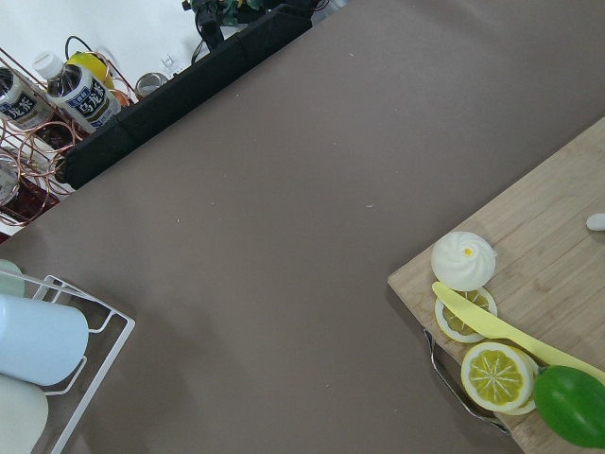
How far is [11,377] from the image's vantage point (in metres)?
0.391

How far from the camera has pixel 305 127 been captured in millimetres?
554

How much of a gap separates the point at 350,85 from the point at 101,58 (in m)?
0.432

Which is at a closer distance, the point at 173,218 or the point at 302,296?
the point at 302,296

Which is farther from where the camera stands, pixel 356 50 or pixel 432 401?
pixel 356 50

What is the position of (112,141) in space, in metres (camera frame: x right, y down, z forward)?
(-0.245, -0.113, 0.567)

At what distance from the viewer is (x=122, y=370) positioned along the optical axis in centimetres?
48.5

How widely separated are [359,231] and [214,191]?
18.8cm

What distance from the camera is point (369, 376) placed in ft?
1.435

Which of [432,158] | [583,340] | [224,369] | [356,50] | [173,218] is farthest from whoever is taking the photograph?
[356,50]

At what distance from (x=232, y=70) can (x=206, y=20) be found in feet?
0.561

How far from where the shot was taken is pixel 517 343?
404 millimetres

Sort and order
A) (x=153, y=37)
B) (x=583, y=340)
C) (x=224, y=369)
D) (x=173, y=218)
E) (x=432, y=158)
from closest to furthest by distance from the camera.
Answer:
(x=583, y=340), (x=224, y=369), (x=432, y=158), (x=173, y=218), (x=153, y=37)

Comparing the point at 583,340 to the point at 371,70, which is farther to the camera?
the point at 371,70

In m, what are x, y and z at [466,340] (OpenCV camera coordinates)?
(0.155, 0.106, 0.415)

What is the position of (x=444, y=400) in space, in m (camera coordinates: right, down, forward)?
(0.135, 0.164, 0.418)

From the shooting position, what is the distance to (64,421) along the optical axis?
1.555 ft

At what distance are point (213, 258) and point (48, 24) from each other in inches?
25.40

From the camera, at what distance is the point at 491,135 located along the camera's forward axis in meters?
0.506

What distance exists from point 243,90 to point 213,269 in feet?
0.818

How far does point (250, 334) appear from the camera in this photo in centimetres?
47.4

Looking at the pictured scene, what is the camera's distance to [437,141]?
1.689ft

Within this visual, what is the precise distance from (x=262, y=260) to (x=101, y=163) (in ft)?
0.867
